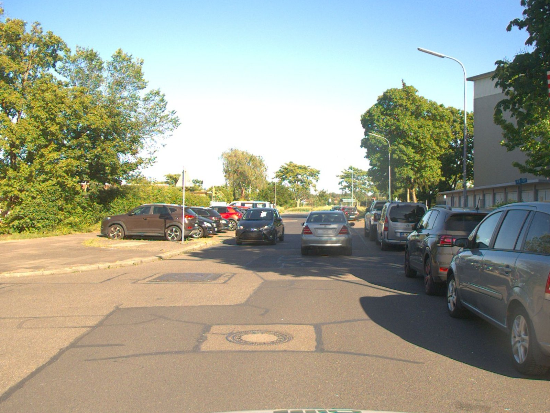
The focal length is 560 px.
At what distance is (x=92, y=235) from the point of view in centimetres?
2712

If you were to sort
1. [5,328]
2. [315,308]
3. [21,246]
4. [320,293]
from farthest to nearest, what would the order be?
1. [21,246]
2. [320,293]
3. [315,308]
4. [5,328]

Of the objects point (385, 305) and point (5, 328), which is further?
point (385, 305)

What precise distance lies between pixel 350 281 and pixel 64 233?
19371 mm

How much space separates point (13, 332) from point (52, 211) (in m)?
20.3

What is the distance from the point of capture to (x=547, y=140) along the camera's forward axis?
2047cm

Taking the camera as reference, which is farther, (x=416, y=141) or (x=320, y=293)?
(x=416, y=141)

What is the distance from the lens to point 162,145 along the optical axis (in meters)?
33.5

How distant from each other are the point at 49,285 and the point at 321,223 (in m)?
8.54

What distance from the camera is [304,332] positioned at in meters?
6.66

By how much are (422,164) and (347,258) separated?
44807 millimetres

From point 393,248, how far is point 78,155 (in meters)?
16.8

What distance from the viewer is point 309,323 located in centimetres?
733

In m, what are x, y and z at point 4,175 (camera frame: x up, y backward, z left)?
(1.33, -25.58, 12.30)

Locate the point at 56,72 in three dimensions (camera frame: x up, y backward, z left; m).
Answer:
(6.48, -28.44, 11.09)

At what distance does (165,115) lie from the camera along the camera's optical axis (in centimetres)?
3296

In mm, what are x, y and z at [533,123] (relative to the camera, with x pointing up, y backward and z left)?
(1946, -13483, -6356)

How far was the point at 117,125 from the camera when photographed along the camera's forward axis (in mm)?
30218

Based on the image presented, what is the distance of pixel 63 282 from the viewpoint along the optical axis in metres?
12.1

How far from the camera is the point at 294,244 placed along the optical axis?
23071 millimetres

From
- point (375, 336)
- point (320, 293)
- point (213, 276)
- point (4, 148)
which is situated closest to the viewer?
point (375, 336)

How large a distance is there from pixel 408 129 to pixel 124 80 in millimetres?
34372

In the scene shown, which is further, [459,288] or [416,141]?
[416,141]
